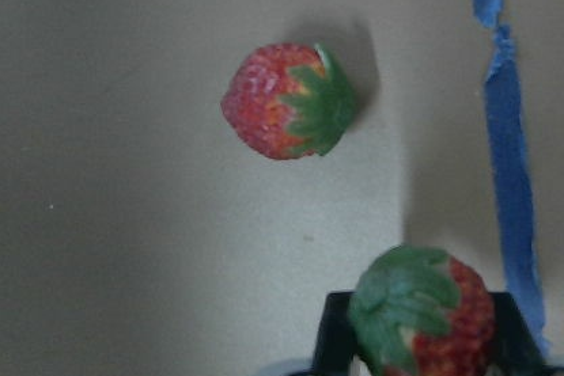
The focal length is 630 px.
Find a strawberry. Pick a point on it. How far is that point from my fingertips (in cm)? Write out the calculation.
Where the fingertips would meet: at (418, 332), depth ≈ 16.0 cm
Strawberry: at (420, 312), depth ≈ 12.7 cm
Forward = object depth - fingertip depth = 12.7 - 16.0 = -3.3 cm
Right of the fingertips ≈ -0.2 cm
Down from the fingertips ≈ -1.6 cm
Total distance = √(forward² + right² + down²) = √((-3.3)² + (-0.2)² + (-1.6)²) = 3.7 cm
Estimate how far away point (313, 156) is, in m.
0.182
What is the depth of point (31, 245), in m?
0.206
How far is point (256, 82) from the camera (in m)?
0.157
